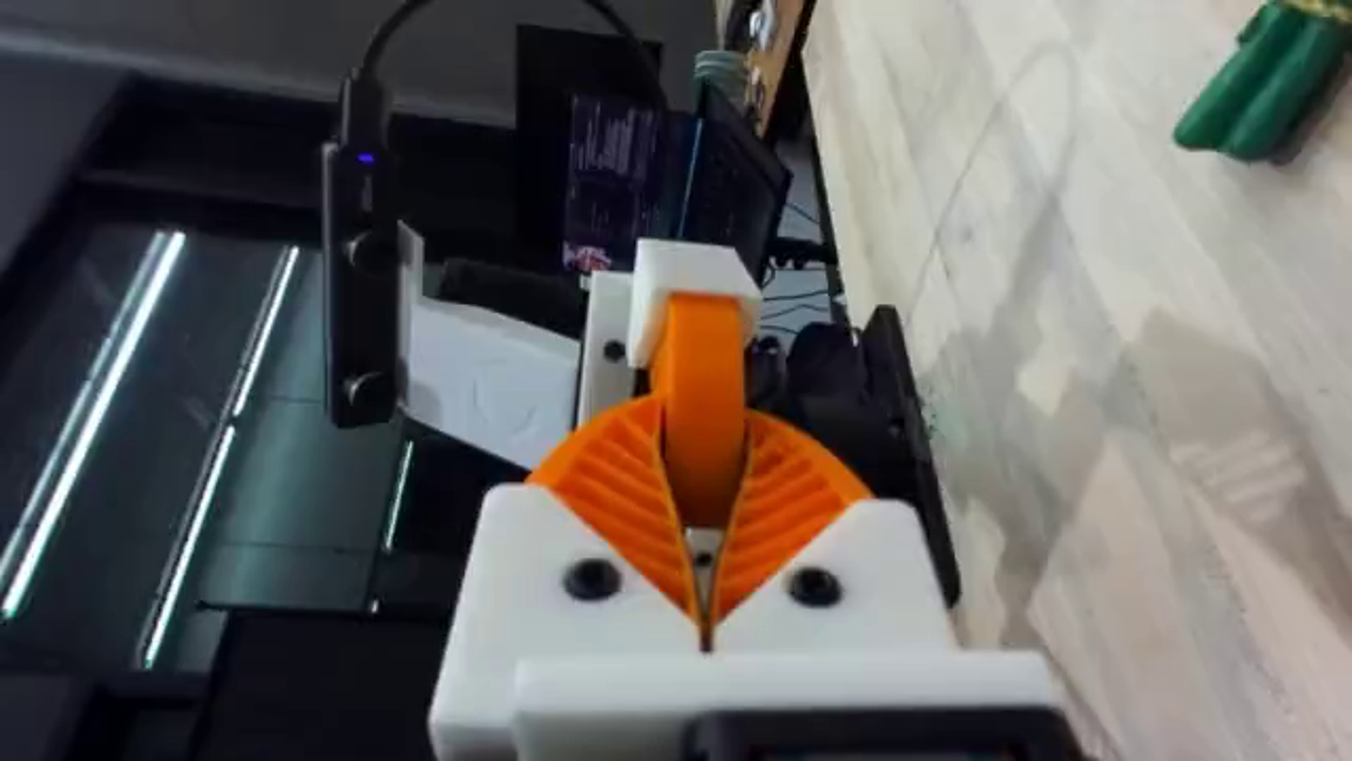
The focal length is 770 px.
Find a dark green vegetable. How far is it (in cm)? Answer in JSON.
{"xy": [1268, 85], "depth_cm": 21.4}
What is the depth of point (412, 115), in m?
3.333
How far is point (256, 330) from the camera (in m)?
3.036
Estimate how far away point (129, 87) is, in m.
3.146
